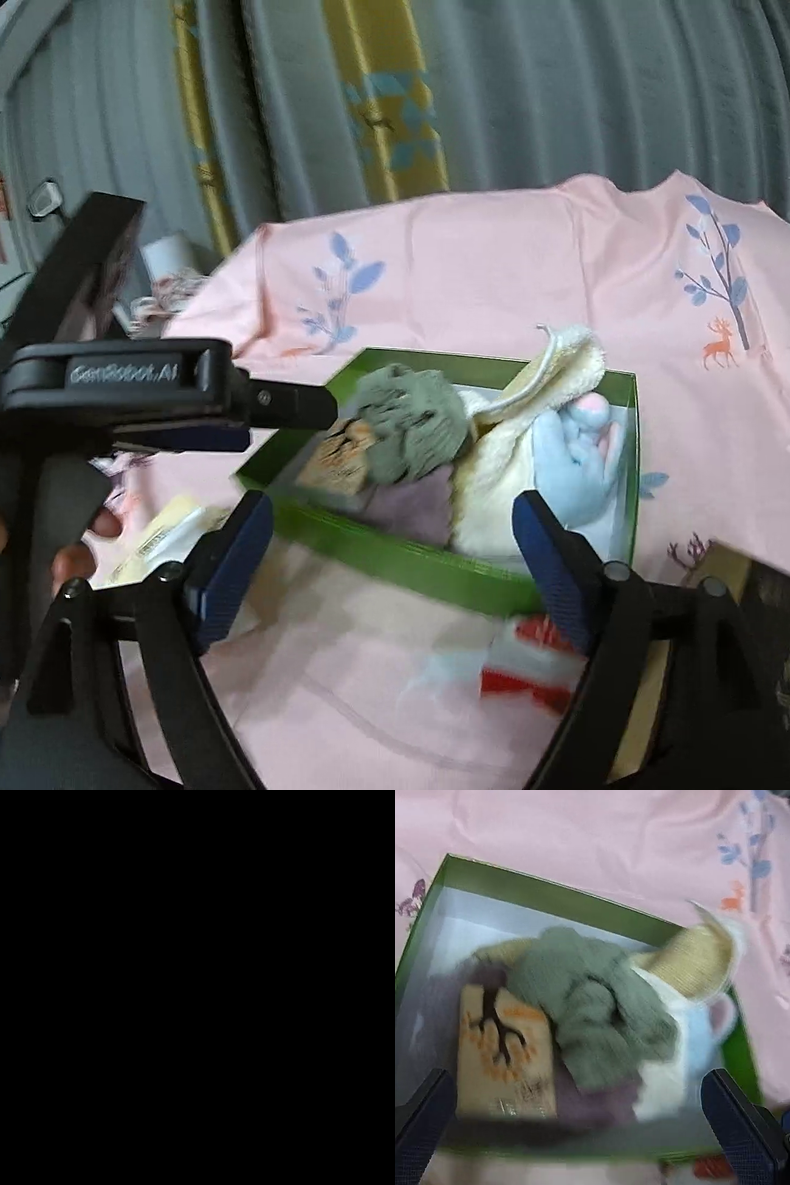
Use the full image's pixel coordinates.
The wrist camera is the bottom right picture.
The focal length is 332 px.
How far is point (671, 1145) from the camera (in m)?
0.246
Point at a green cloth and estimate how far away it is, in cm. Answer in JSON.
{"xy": [599, 1000], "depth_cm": 17.4}
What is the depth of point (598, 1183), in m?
0.211
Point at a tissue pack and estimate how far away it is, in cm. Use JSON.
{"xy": [506, 1058], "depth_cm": 16.7}
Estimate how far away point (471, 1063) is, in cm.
16.1
